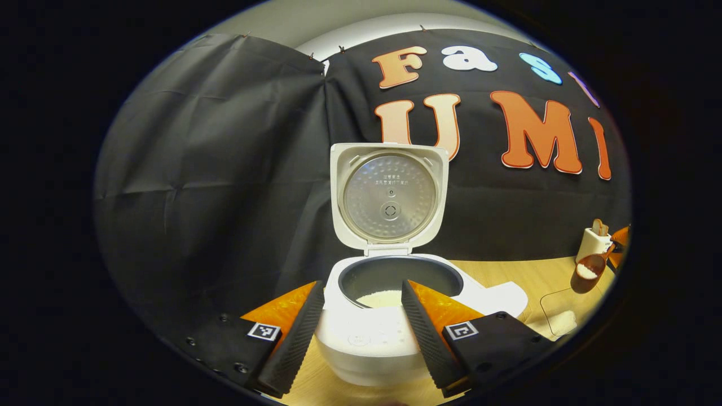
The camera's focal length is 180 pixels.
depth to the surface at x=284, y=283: 664 mm
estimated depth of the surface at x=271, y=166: 655 mm
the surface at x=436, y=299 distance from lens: 106 mm
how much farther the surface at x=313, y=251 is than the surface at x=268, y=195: 126 mm
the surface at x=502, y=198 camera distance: 469 mm
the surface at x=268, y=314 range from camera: 82 mm
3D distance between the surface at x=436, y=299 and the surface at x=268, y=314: 114 mm
